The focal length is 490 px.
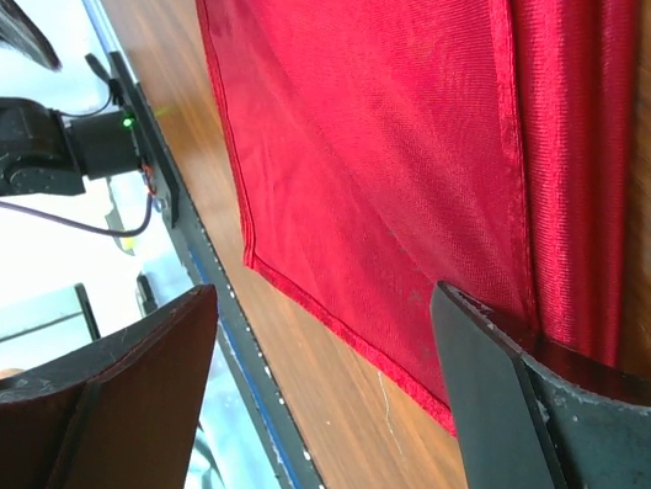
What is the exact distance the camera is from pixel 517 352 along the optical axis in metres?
0.092

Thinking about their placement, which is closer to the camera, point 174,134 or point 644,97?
point 644,97

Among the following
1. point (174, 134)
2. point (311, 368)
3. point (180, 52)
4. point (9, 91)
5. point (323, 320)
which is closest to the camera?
point (323, 320)

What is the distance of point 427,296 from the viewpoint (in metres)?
0.158

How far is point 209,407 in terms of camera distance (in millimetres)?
671

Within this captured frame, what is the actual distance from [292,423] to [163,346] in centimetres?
27.6

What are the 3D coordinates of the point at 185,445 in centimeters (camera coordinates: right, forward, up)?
(-3.4, 11.7, -4.8)

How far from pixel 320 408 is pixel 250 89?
18.7 centimetres

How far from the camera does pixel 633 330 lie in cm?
10.0

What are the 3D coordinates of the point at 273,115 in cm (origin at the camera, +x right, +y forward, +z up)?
(-2.4, 22.1, 5.9)

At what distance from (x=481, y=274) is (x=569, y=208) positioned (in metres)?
0.036

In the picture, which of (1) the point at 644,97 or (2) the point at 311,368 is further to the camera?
(2) the point at 311,368

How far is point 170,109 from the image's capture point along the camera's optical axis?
39.7cm

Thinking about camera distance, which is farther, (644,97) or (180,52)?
(180,52)

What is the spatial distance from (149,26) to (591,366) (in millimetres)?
395

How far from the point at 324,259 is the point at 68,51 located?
0.671m

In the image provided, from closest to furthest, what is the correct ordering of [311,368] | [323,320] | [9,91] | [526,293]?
[526,293], [323,320], [311,368], [9,91]

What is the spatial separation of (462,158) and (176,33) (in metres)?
0.265

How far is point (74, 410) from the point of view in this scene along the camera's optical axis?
0.221ft

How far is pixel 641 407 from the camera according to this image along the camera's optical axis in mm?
57

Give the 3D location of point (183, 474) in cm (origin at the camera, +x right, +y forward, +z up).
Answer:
(-3.4, 11.7, -5.5)

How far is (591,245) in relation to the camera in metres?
0.097

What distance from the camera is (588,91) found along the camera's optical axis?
3.44 inches
